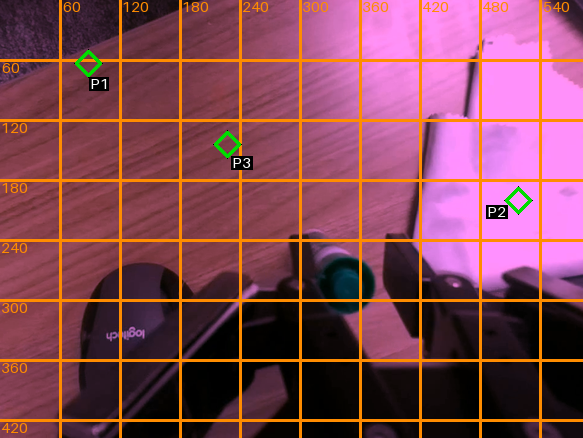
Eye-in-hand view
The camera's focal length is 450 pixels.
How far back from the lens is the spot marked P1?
250 mm
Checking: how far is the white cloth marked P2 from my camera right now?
250 mm
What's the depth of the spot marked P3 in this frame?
253 mm
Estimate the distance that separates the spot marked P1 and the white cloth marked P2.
252 mm
